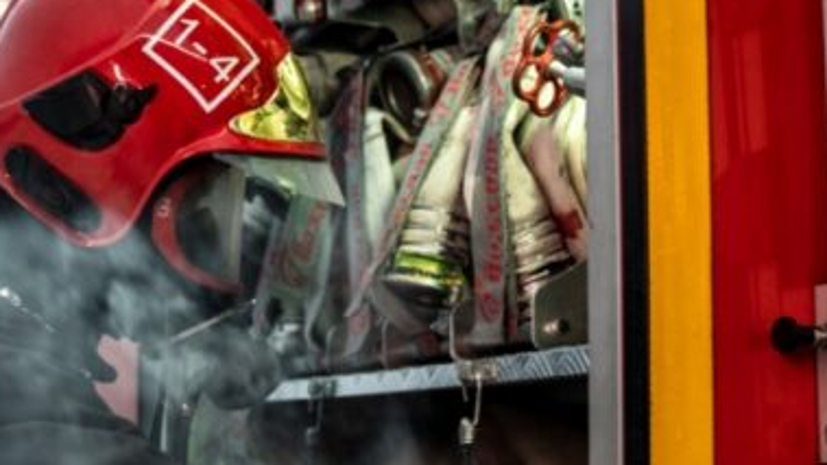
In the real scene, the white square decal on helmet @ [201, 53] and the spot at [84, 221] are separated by 0.6 feet, point to point.
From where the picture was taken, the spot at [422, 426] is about 5.7 feet away.
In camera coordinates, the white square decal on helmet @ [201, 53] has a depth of 4.6 feet.
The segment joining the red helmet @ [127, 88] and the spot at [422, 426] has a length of 1.8 feet.
